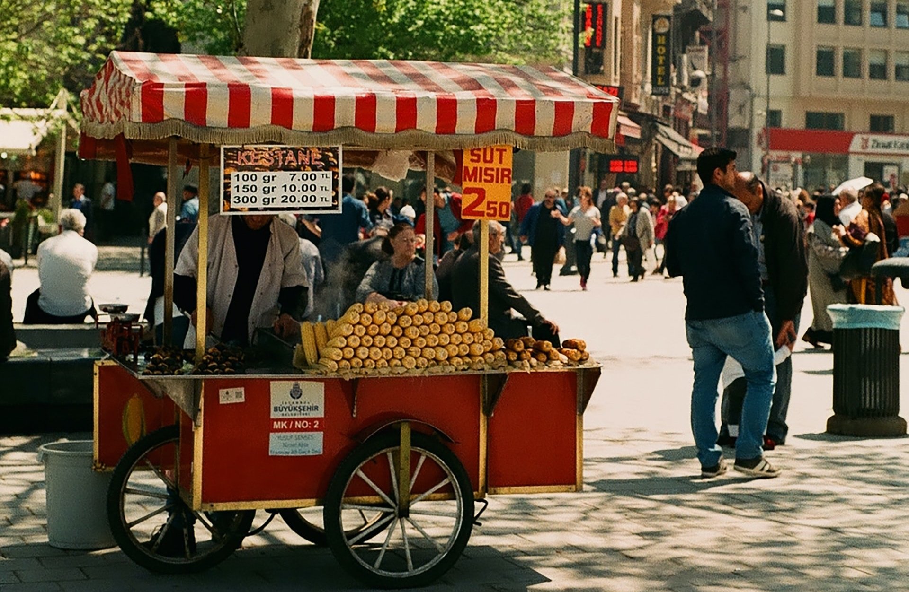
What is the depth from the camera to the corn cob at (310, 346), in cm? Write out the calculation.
Opposite edges: (305, 321), (312, 365)
Actual size across the view ≈ 18.9 cm
Size in the image = sqrt((312 - 305)^2 + (365 - 321)^2) = 45 px
Focal length ≈ 1580 px
Depth = focal length * actual size / size in the image = 1580 * 18.9 / 45 = 663.6 cm
